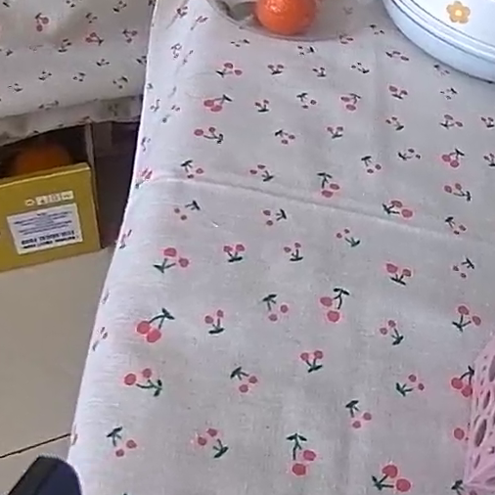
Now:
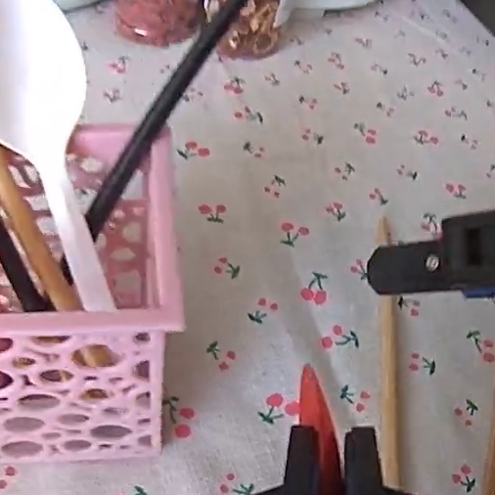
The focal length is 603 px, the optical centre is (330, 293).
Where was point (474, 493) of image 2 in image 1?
out of view
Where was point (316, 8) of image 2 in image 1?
out of view
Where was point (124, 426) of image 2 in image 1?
out of view
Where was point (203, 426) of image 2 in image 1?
out of view
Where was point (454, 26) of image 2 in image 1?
out of view
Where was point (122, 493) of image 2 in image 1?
out of view
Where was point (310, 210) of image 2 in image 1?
out of view
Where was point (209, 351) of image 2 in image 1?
out of view
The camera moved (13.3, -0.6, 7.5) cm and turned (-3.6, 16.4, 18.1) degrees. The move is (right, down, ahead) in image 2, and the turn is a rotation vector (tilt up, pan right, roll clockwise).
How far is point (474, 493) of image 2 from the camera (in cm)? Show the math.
In image 1: out of view, so can't triangulate
Depth by eye ≈ 24.2 cm
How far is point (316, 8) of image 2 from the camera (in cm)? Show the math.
In image 1: out of view, so can't triangulate
Depth by eye ≈ 42.1 cm
